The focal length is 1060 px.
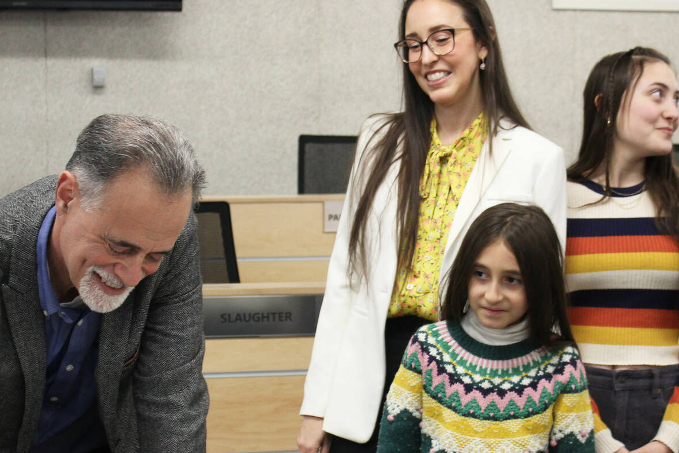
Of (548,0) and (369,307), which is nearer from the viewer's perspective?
(369,307)

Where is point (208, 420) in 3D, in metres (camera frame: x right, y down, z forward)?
(-0.29, 0.44, 2.40)

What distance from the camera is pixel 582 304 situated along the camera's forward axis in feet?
6.11

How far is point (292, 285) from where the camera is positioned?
8.06 ft

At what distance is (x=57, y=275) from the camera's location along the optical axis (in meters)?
1.47

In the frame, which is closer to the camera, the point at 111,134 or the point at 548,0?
the point at 111,134

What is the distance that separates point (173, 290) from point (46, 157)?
14.8 feet

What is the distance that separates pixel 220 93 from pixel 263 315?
11.7ft

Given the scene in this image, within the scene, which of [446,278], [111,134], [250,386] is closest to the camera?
[111,134]

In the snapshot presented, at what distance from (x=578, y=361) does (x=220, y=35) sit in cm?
446

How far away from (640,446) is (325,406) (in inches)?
22.3

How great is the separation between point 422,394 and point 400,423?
0.06 meters

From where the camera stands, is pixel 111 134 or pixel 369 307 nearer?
pixel 111 134

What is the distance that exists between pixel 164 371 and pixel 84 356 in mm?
111

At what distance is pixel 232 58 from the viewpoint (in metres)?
5.85

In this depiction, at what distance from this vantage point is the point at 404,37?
1.98m

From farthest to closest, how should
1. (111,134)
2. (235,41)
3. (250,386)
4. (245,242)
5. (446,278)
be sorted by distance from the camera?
(235,41)
(245,242)
(250,386)
(446,278)
(111,134)

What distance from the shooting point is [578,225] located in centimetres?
190

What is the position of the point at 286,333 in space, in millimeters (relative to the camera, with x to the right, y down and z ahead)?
(-121, 244, 2433)

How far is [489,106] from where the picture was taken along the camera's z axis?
1935 mm

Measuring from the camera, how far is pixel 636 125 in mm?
1906

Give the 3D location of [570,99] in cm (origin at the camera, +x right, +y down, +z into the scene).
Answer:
(131, -72, 598)

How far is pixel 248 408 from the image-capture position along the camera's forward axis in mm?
2421
